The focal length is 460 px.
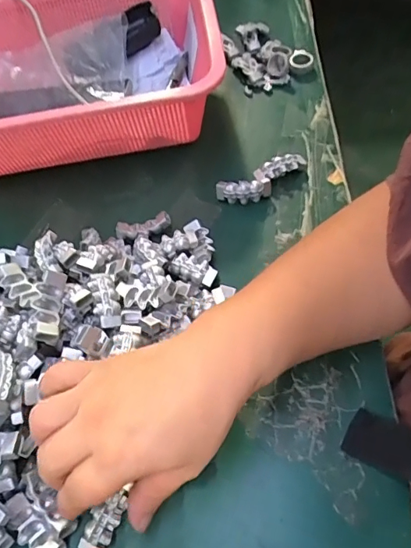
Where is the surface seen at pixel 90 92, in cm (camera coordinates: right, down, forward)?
(-11.4, -17.8, 46.3)

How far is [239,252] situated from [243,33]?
29.0cm

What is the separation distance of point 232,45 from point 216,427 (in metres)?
0.451

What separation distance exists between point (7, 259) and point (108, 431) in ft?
0.558

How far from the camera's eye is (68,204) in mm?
454

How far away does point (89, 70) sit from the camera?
18.66 inches

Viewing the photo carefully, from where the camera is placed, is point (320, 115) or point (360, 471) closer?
point (360, 471)

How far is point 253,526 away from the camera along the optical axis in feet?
0.923

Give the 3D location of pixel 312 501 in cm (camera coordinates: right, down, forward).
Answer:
(6.7, 14.4, 28.7)

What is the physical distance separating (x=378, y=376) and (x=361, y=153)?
119.8 centimetres

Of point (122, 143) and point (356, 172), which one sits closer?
point (122, 143)

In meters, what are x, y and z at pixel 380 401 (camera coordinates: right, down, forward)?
(0.121, 0.088, 0.319)

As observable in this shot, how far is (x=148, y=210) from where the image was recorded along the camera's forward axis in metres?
0.440

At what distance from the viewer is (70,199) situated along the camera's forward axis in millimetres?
457

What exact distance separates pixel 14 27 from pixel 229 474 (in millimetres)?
517

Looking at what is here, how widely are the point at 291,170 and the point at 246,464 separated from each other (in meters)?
0.262

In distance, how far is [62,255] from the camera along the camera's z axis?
0.350m

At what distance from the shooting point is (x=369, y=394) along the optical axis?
322 millimetres

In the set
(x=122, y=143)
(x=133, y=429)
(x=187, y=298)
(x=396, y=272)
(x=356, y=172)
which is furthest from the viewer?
(x=356, y=172)

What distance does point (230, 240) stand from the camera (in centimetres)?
40.1

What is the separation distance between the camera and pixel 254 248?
0.396 metres

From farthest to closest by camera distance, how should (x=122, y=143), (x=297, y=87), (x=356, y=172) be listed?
(x=356, y=172), (x=297, y=87), (x=122, y=143)
